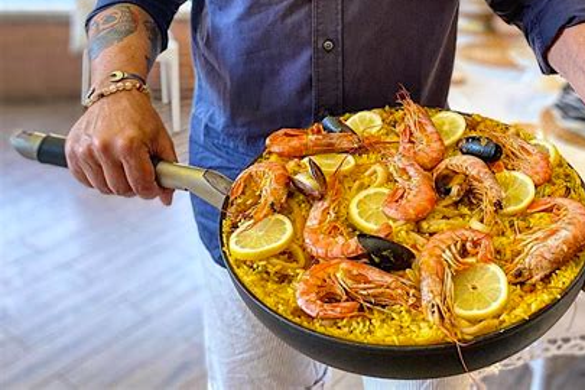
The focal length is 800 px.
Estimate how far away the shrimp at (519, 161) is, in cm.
100.2
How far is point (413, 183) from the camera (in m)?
0.917
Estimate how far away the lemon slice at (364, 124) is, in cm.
104.9
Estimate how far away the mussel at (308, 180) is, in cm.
93.1
